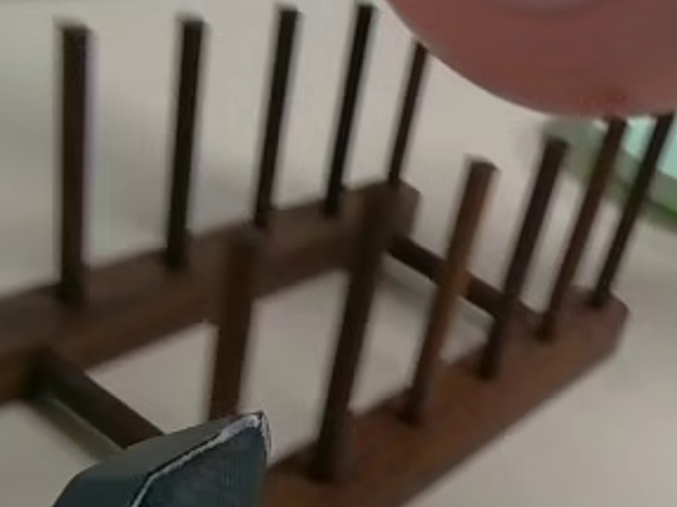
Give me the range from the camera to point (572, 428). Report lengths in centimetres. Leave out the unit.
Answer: 28.7
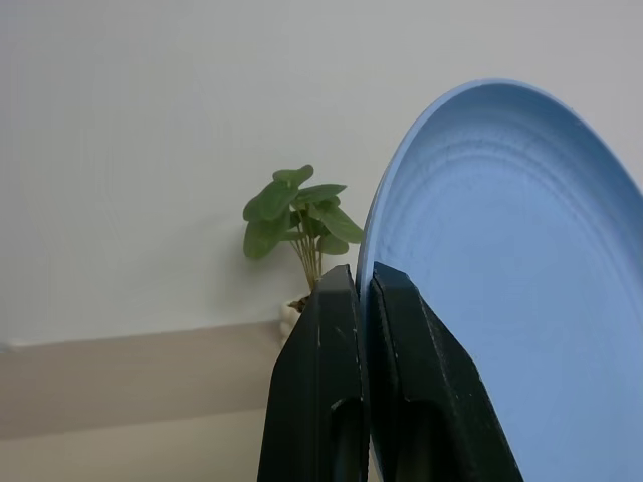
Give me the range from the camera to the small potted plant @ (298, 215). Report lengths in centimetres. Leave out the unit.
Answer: 52.9
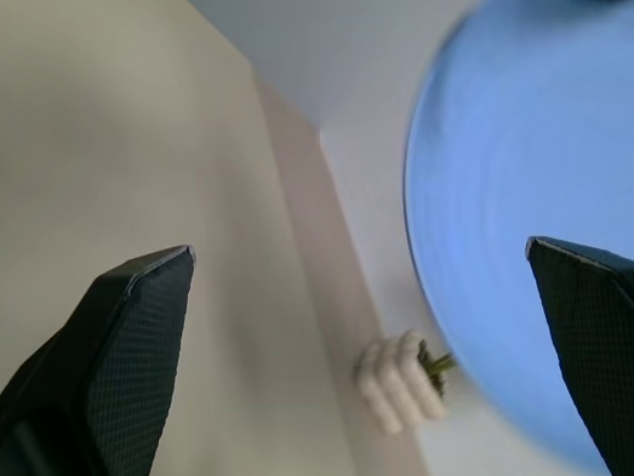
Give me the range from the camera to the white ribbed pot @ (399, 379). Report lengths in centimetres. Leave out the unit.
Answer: 53.8
